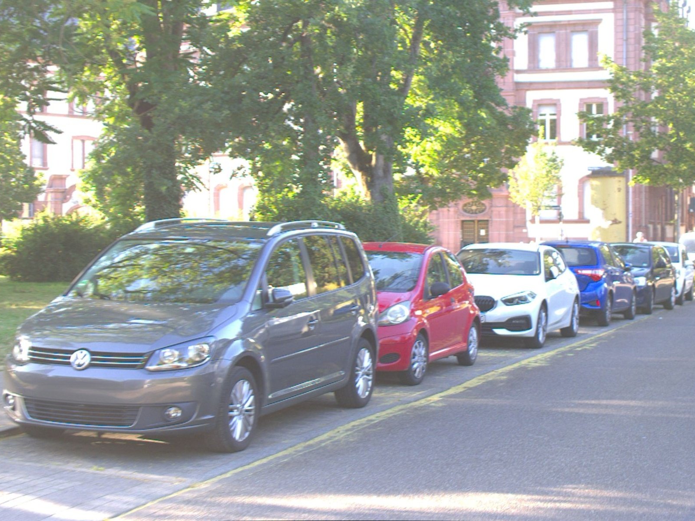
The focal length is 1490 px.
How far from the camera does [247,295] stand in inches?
515

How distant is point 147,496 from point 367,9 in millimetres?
16315

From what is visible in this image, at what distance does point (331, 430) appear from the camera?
11.9m

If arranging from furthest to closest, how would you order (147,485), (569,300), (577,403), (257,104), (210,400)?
(257,104), (569,300), (577,403), (210,400), (147,485)

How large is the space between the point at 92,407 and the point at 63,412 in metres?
0.29

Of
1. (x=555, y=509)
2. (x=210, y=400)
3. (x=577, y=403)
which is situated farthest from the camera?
(x=577, y=403)

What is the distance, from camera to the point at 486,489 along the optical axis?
925cm

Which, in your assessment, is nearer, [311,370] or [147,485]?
[147,485]

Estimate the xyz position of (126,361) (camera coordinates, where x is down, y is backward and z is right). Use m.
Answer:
(0.69, -10.21, -1.52)

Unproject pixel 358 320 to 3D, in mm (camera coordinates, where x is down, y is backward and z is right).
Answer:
(513, -12866, 96)

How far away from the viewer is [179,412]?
10143 millimetres

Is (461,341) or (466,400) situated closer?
(466,400)

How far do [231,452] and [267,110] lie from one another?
18.2 meters

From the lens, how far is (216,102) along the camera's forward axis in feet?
94.1

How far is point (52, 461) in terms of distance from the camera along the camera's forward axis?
1038 cm

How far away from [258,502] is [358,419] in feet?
12.9

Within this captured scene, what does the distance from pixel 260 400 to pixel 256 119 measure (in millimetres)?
17943

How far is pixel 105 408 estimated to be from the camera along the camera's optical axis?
10.1m

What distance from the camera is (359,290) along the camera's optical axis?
42.1ft

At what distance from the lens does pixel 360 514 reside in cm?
849

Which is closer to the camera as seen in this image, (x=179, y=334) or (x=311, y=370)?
(x=179, y=334)

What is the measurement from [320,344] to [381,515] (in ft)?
11.7

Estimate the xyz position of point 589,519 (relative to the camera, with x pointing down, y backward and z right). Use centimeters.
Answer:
(142, -823, 134)
